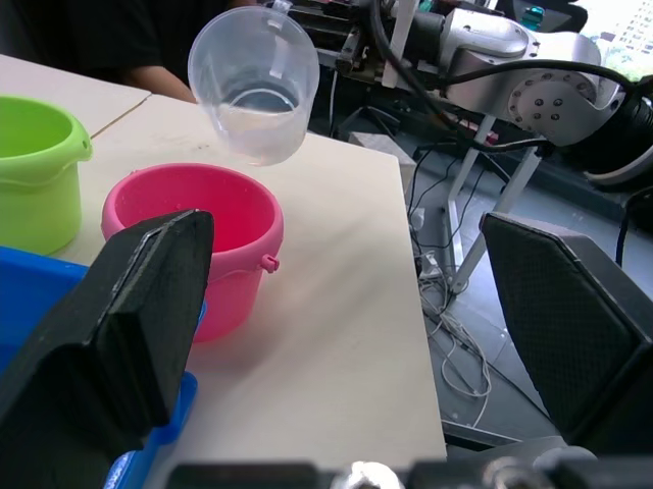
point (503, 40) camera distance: 27 centimeters.
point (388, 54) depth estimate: 26 centimeters.
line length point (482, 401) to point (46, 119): 103 centimeters.
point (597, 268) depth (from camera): 7 centimeters.
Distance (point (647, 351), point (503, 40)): 27 centimeters.
